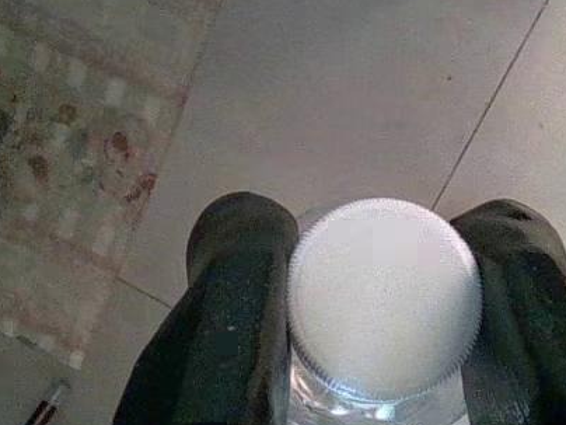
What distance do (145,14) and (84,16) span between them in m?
0.076

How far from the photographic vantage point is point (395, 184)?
0.636m

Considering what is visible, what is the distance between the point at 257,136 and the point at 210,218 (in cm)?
57.5

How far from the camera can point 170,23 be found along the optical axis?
2.195 ft

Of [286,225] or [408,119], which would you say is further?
[408,119]

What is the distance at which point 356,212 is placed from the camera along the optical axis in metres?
0.084

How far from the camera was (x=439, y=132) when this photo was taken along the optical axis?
2.024ft

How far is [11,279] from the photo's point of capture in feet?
2.535

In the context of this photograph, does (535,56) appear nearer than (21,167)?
Yes

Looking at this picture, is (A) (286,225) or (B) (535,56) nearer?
(A) (286,225)

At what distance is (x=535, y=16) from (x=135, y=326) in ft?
1.957

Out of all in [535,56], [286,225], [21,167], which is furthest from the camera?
[21,167]

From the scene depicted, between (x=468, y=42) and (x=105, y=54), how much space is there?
42.0cm

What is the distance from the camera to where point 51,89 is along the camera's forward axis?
71.6 centimetres

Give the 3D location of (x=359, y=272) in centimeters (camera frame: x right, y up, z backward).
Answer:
(1.1, -0.9, -8.1)

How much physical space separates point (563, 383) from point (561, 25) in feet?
2.029

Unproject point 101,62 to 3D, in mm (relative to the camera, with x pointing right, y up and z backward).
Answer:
(-214, 179, -696)

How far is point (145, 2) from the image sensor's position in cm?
67.2

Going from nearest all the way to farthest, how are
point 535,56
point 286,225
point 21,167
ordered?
point 286,225 → point 535,56 → point 21,167

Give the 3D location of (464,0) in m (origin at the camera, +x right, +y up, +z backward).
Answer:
(0.194, 0.226, -0.591)

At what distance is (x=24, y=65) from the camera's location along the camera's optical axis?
71.9cm

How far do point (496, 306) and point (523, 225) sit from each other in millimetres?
18

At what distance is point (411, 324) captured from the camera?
7.9 centimetres
